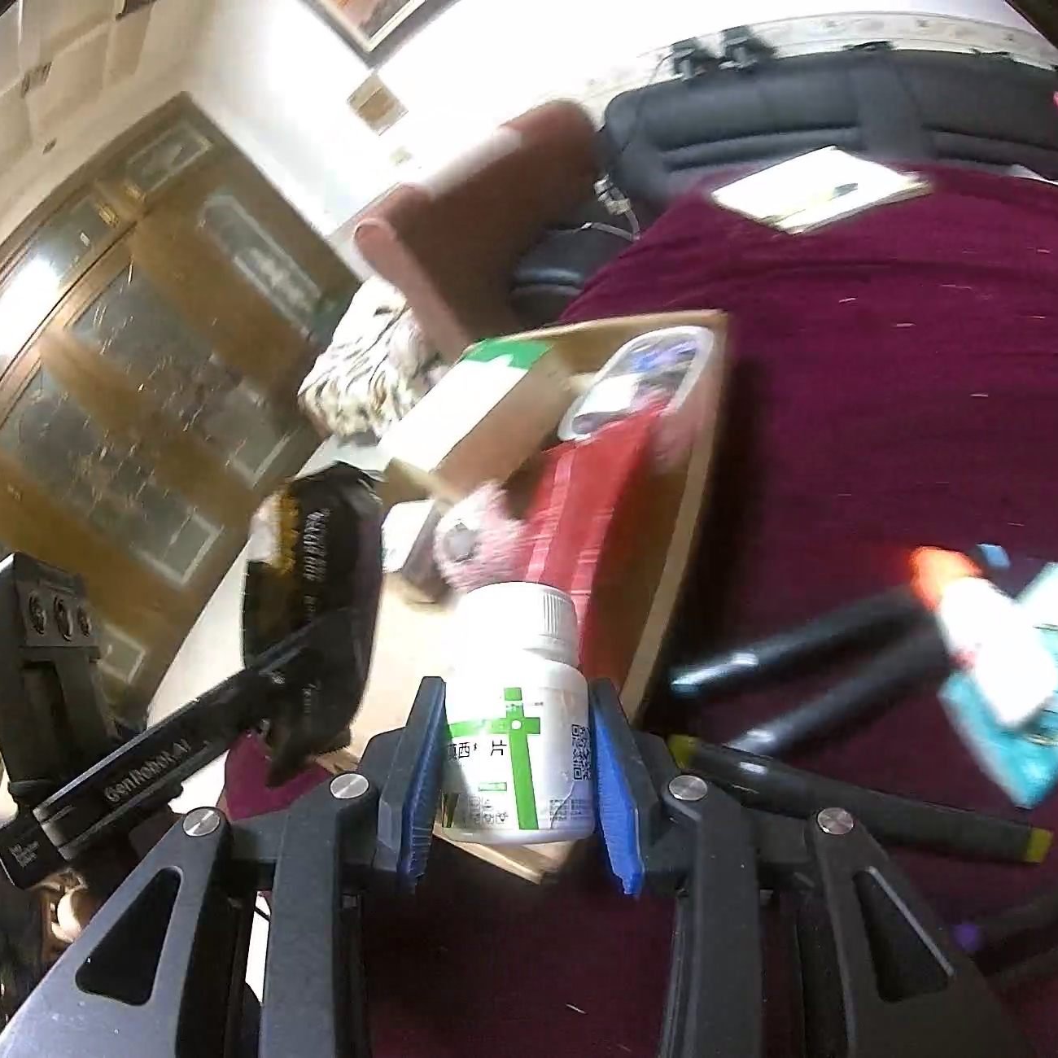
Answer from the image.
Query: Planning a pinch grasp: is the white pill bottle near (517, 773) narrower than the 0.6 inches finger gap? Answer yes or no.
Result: No.
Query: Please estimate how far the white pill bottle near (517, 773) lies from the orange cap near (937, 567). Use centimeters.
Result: They're about 15.5 centimeters apart.
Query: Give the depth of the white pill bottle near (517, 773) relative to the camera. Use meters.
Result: Around 0.093 meters.
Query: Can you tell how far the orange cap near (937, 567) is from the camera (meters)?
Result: 0.126 meters.
